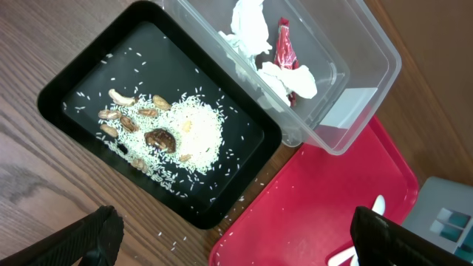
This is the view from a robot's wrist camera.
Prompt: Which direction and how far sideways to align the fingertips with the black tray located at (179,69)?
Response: 8.1 cm left

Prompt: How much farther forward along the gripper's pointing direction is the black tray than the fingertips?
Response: 27.4 cm

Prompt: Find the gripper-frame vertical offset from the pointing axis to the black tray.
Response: 0.4 cm up

